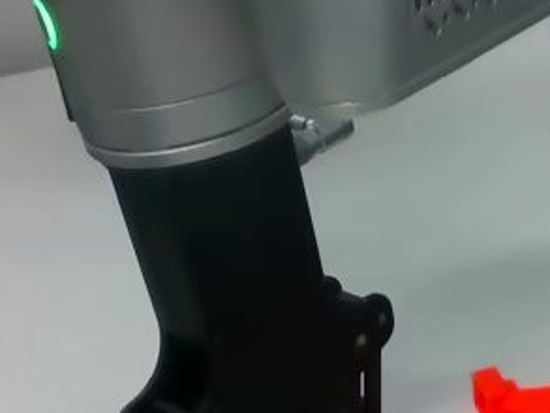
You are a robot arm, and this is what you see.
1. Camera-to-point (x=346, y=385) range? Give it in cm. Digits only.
32.4
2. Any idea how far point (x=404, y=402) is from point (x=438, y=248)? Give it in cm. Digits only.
10.2
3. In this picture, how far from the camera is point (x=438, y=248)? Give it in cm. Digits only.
50.4
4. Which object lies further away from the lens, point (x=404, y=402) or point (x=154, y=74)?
point (x=404, y=402)
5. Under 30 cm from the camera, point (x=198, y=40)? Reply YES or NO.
YES
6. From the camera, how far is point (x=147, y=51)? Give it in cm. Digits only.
25.3
